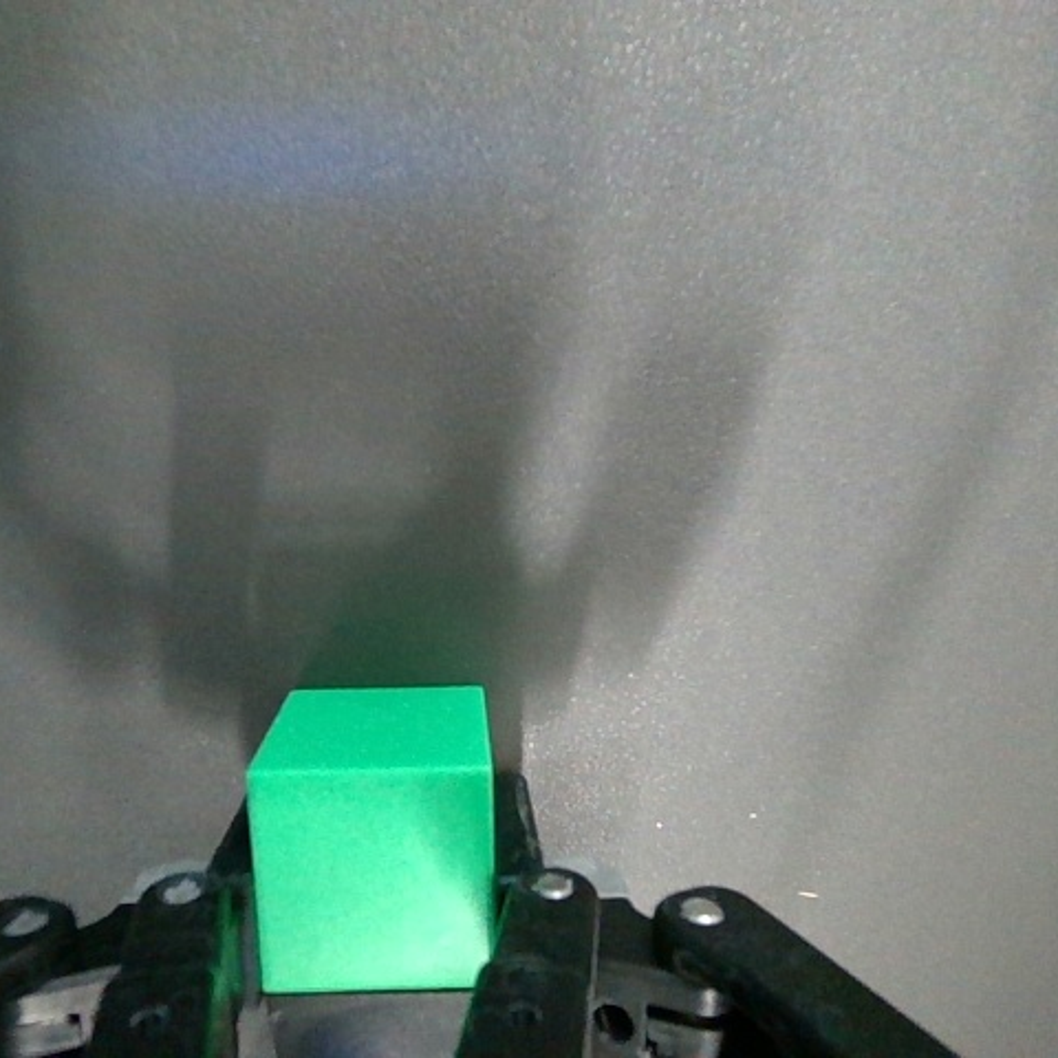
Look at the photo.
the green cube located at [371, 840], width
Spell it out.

four centimetres

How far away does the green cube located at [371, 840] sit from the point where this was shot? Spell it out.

twelve centimetres

